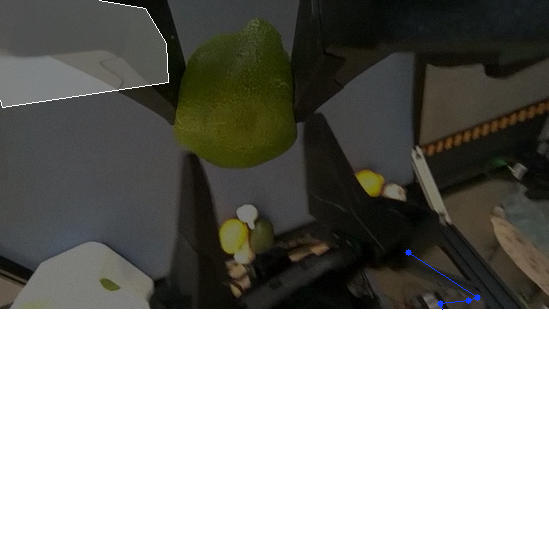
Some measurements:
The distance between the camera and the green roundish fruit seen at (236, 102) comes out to 0.09 meters.
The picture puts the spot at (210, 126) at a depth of 0.09 meters.
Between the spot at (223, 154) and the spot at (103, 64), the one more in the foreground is the spot at (103, 64).
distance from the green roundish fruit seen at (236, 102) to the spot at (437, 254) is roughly 0.57 meters
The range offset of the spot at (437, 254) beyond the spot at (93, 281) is 0.08 meters.
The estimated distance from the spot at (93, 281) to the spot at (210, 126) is 0.48 meters.
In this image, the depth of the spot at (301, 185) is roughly 0.52 meters.
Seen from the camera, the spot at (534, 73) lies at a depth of 0.47 meters.
